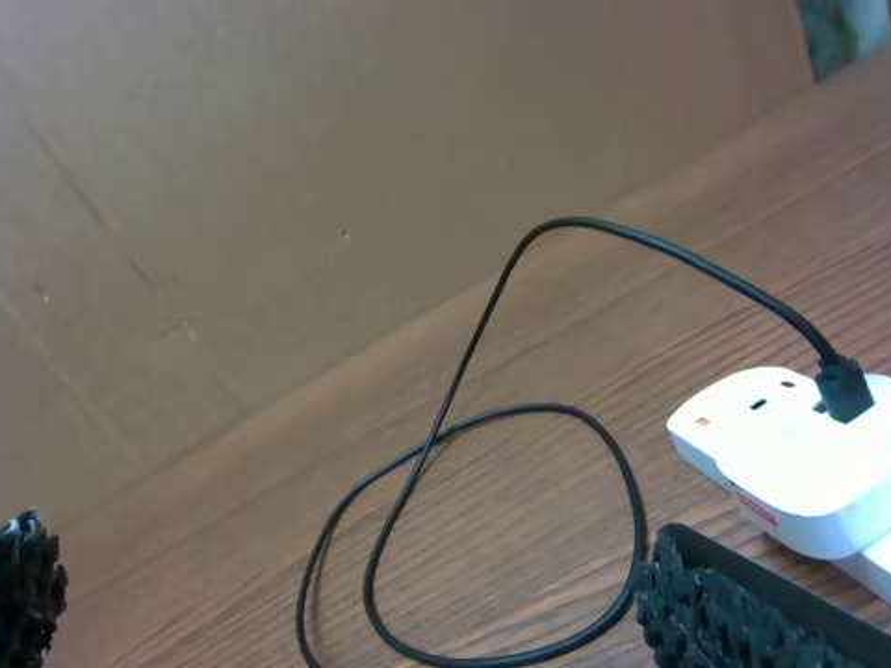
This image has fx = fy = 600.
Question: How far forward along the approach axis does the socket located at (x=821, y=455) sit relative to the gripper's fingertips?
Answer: Along the gripper's pointing direction, the socket located at (x=821, y=455) lies ahead of the fingertips by 0.106 m.

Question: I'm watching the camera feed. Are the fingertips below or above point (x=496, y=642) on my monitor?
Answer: In the shot, the fingertips are above point (x=496, y=642).

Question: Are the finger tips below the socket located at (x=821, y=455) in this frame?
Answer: Yes.

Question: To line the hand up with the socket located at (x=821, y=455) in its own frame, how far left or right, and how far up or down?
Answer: To center the socket located at (x=821, y=455) on the tool axis, the gripper moves 0.165 m right and 0.059 m down.

